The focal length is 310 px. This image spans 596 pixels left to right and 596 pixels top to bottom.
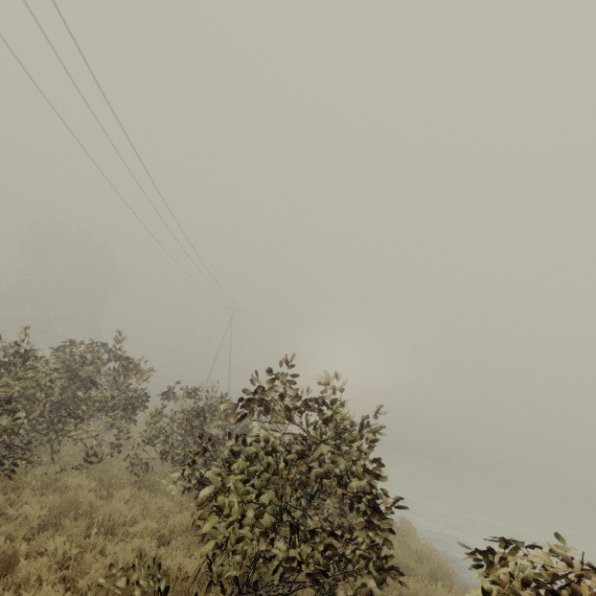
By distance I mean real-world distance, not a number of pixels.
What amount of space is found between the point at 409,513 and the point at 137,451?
13.1 metres

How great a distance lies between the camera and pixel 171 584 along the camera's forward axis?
453cm

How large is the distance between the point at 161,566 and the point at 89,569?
3.34ft

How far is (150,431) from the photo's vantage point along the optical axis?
8.47 metres

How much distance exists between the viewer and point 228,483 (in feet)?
12.7

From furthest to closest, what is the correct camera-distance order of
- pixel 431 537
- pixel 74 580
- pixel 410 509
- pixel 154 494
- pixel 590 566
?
1. pixel 410 509
2. pixel 431 537
3. pixel 154 494
4. pixel 74 580
5. pixel 590 566

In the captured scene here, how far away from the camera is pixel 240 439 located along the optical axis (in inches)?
182

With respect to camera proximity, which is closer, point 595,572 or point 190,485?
point 595,572

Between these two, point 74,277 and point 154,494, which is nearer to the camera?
point 154,494

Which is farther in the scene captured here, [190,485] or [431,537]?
[431,537]

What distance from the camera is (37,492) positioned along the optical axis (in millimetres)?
5681

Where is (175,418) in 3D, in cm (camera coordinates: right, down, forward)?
(-340, 336, 846)

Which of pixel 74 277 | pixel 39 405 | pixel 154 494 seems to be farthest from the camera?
pixel 74 277

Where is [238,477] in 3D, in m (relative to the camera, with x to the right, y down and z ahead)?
(-0.70, 2.09, 3.54)

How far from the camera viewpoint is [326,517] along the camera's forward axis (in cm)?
475

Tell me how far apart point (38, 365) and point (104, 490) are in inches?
135

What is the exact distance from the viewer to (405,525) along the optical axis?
9.72 meters

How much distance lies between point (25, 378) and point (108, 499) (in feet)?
11.1

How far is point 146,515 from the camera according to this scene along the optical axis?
6.29 m

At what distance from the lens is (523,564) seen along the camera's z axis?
2.65m

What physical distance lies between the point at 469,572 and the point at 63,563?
35.1 ft

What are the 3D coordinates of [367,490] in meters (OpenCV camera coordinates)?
(0.95, 2.65, 4.19)
